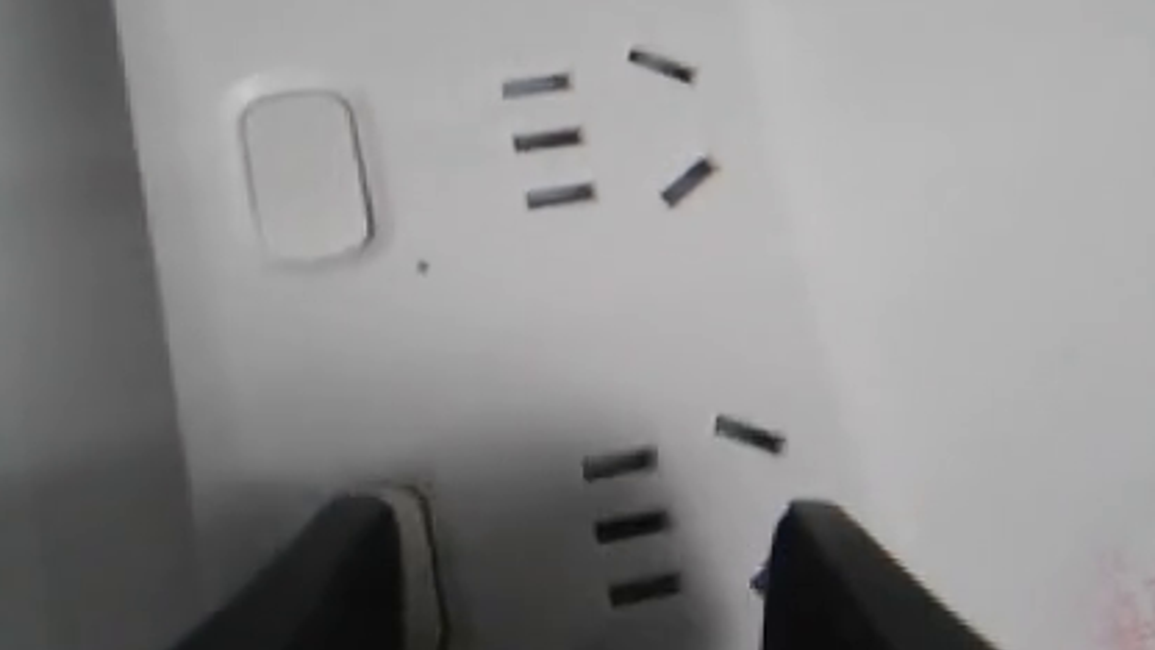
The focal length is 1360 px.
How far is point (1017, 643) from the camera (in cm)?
17.2
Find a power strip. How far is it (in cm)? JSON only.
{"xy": [478, 273], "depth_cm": 13.8}
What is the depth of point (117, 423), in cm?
15.4
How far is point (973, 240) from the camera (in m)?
0.184
